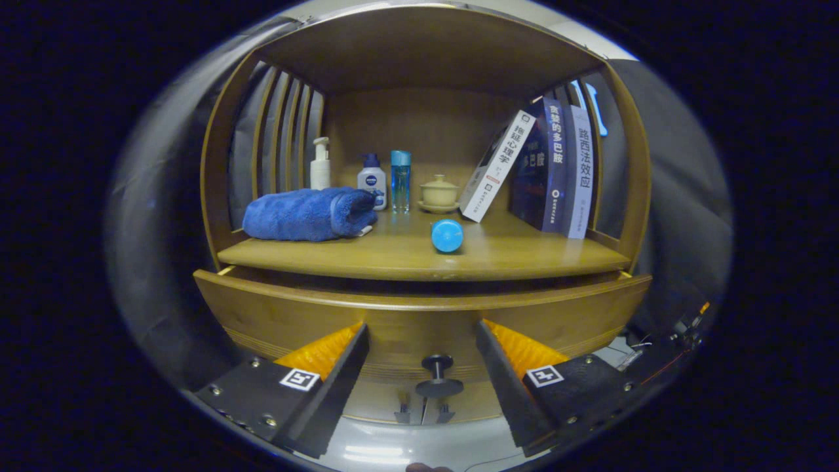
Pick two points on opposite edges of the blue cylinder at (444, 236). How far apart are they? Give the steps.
Real size ~ 3.2 cm
Opposite edges: (431, 236), (463, 236)
Size in the image = 463 - 431 = 32 px
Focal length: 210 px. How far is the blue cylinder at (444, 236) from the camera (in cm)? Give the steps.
Distance from the camera = focal length * real size / size in the image = 210 * 3.2 / 32 = 21.0 cm
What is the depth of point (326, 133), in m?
0.423
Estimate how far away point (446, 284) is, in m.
0.187
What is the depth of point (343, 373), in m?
0.083
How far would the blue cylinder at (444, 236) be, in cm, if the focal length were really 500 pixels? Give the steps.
Distance from the camera = focal length * real size / size in the image = 500 * 3.2 / 32 = 50.0 cm
